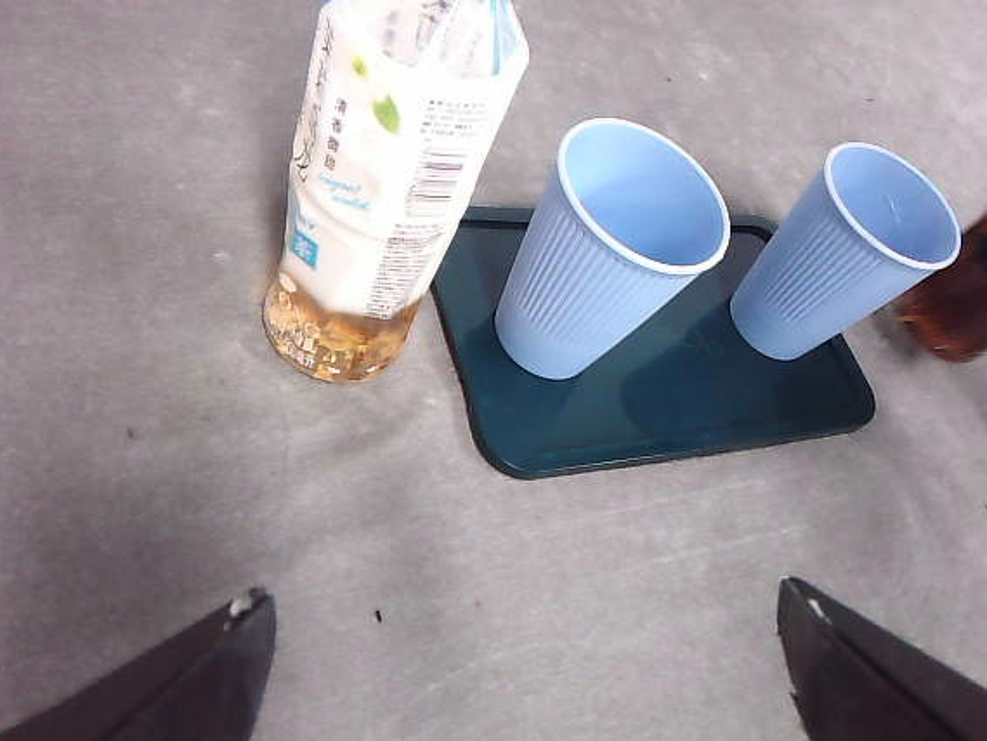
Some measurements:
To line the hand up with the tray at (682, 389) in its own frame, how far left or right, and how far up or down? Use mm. right by 84 mm and down by 67 mm
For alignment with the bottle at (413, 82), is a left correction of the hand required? yes
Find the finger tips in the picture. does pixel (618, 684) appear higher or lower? lower
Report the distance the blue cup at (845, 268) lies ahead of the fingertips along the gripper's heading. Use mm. 300 mm
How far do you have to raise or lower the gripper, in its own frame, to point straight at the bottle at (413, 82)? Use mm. up by 82 mm
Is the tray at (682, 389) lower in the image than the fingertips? no
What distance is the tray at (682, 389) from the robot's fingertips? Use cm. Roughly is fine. 33 cm
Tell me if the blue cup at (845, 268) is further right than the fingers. yes
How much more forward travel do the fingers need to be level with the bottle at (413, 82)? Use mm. 140 mm
